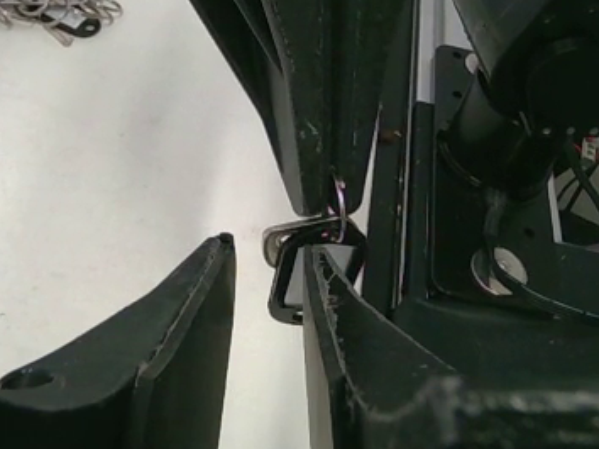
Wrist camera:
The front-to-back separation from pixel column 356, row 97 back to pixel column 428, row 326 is 20 centimeters.
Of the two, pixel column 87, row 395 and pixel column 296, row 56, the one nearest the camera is pixel column 87, row 395.
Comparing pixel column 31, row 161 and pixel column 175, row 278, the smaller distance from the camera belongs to pixel column 175, row 278.
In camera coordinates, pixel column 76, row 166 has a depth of 36 centimeters.
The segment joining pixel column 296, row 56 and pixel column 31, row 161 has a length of 26 centimeters.
